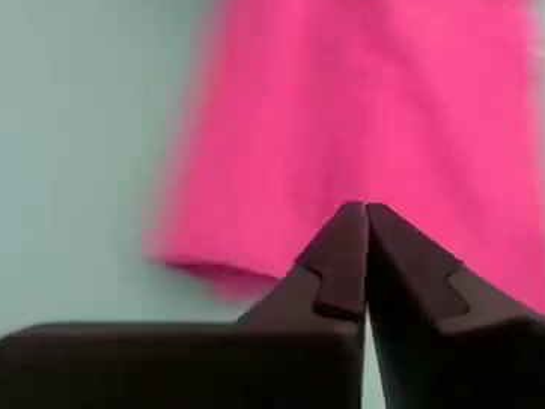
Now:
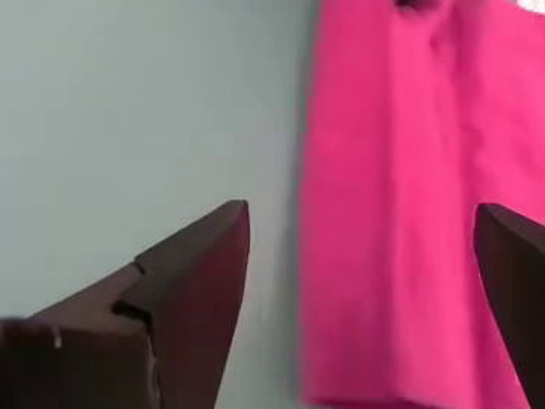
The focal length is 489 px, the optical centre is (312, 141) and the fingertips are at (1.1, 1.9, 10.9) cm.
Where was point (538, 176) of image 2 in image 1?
[416, 111]
